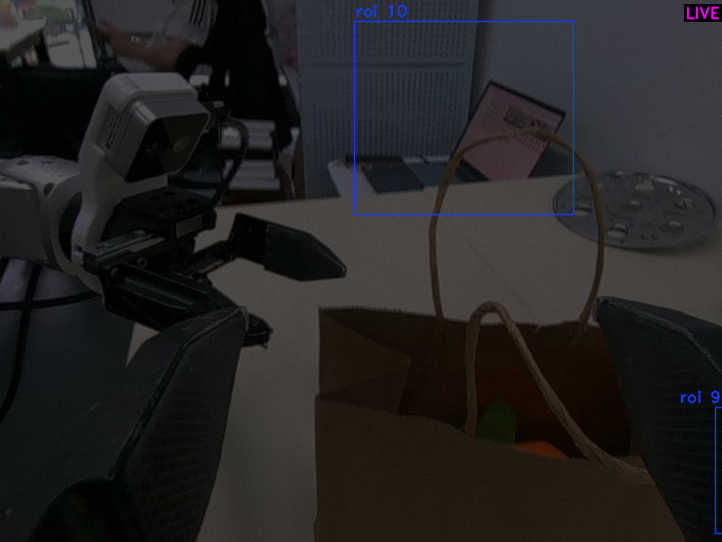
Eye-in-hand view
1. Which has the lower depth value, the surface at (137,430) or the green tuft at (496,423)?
The surface at (137,430)
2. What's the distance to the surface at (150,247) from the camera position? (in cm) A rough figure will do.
24 centimetres
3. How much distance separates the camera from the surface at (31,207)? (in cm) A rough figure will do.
27 centimetres
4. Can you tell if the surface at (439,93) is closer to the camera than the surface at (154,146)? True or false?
False
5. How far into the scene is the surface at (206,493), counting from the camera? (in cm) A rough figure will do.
8 centimetres
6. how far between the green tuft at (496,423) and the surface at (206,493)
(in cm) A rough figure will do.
24 centimetres
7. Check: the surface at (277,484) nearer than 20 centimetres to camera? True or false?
False
